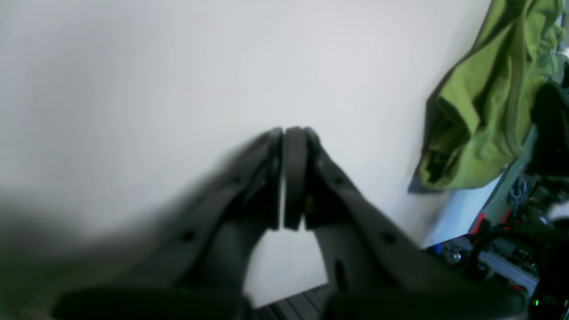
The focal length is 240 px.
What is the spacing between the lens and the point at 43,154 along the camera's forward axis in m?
0.08

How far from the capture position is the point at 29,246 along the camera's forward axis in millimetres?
95

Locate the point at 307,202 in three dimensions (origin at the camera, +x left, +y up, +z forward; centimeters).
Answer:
(-0.8, -1.7, 10.2)

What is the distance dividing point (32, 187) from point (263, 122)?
9.3 cm

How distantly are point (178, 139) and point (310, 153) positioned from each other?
0.06 m

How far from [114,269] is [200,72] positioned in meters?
0.10

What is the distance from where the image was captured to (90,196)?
3.84 inches

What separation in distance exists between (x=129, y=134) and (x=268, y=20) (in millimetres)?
73

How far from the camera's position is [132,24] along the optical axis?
0.08m

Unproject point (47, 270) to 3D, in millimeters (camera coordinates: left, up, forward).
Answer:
(104, -47, 102)

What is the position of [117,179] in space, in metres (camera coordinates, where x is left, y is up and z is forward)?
(0.071, -0.007, 0.100)

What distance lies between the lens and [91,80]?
8.2cm

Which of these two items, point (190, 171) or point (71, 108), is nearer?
point (71, 108)

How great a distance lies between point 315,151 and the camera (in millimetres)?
98

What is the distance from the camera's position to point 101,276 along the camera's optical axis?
0.11 meters

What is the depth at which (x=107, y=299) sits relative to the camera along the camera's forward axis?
40 millimetres

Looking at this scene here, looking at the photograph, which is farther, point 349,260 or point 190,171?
point 190,171

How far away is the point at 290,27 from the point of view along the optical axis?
0.345 ft

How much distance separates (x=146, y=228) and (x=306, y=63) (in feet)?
0.36
